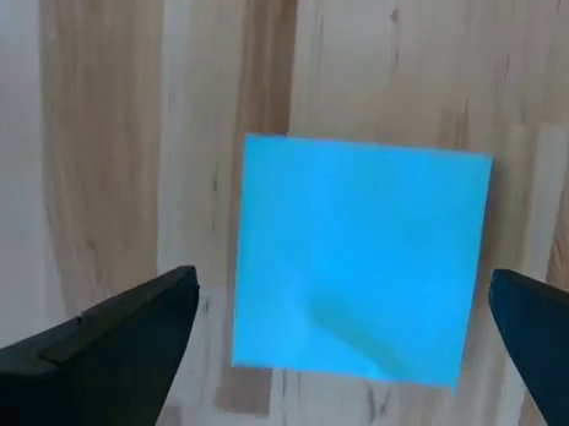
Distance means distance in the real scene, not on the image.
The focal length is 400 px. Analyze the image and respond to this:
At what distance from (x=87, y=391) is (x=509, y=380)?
0.428ft

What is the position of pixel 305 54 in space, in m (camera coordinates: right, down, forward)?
(0.007, -0.051, 0.129)

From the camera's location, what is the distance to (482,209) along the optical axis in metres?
0.118

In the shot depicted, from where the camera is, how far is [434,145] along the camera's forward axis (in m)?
0.125

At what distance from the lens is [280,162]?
12.8 centimetres

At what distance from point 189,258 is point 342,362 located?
6.5 cm

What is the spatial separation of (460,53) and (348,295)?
85 millimetres

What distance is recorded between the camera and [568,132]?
117 millimetres

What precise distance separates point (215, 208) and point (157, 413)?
0.071 metres

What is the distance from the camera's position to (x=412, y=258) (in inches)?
4.86

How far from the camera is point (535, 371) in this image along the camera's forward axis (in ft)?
0.276

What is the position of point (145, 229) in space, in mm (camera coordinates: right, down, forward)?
(-50, 6, 147)

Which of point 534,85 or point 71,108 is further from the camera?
point 71,108

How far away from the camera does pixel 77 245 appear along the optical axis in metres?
0.153

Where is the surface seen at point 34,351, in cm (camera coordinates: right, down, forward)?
(-3.8, 2.1, 6.3)

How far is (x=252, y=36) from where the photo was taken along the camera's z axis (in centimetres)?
13.1

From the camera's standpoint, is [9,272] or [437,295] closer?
[437,295]

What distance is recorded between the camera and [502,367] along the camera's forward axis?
13.0 centimetres

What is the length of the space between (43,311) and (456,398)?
0.159 m

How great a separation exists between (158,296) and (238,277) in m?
0.052
